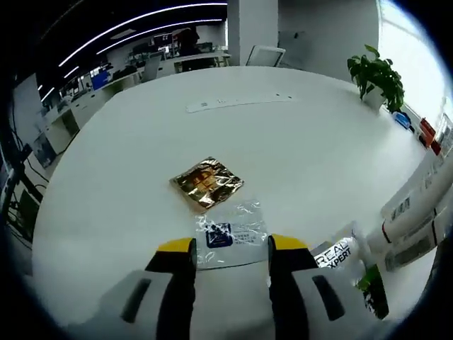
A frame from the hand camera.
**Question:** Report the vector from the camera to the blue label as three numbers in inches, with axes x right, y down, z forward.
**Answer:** (-0.1, 2.3, 5.0)

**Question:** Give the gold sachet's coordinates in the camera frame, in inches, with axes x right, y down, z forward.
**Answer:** (-1.0, 0.6, 6.5)

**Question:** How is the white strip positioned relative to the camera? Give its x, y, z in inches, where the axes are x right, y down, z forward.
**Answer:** (0.7, -6.0, 12.6)

